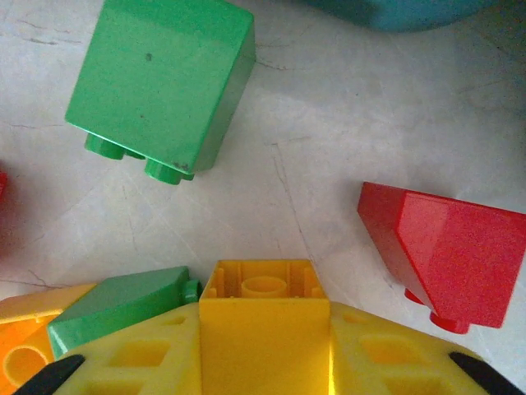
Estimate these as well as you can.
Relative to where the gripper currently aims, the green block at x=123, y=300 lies 0.038 meters left and 0.009 meters up.
